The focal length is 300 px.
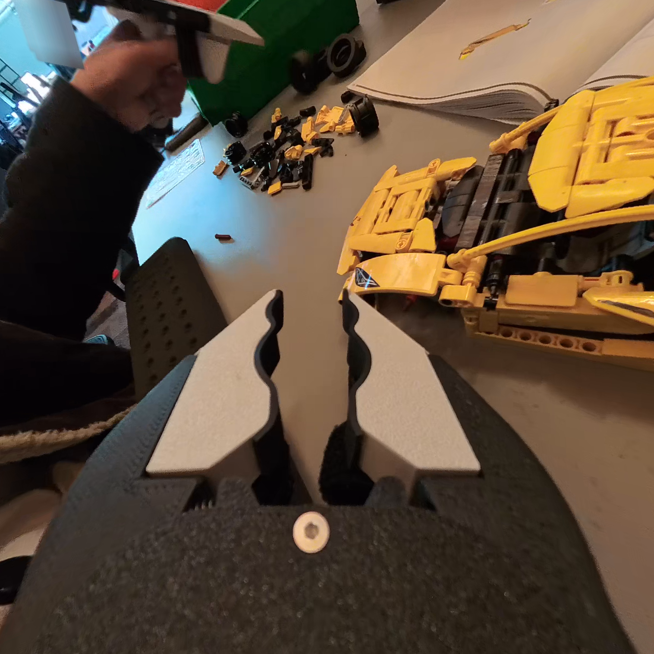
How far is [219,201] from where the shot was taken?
1.311 ft

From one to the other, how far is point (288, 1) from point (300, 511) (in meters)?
0.603

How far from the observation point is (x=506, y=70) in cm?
23.9

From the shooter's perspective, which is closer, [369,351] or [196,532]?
[196,532]

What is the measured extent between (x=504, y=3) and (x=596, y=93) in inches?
11.69

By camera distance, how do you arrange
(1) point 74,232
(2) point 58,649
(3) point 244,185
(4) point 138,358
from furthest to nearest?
(3) point 244,185
(1) point 74,232
(4) point 138,358
(2) point 58,649

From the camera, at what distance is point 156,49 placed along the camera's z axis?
303 millimetres

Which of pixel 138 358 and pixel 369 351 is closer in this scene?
pixel 369 351

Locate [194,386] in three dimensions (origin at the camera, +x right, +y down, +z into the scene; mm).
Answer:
(-37, 16, 82)

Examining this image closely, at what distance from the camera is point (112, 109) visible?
307mm

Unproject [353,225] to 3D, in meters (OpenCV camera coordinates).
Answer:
(0.018, -0.074, 0.218)

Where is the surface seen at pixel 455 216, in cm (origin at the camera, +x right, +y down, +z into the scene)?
(6.8, -5.9, 16.4)

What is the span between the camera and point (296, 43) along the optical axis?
0.449 metres

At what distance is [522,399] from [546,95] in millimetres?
208

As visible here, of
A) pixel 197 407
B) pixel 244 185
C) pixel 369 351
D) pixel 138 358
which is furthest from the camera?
pixel 244 185

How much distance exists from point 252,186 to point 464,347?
319 mm

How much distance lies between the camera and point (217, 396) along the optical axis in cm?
7.9

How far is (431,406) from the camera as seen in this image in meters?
0.078

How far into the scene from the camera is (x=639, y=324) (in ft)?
0.393

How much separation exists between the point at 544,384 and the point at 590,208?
8.0cm

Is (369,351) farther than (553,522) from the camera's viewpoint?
Yes

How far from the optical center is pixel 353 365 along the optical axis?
110 millimetres

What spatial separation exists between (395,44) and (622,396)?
467 millimetres
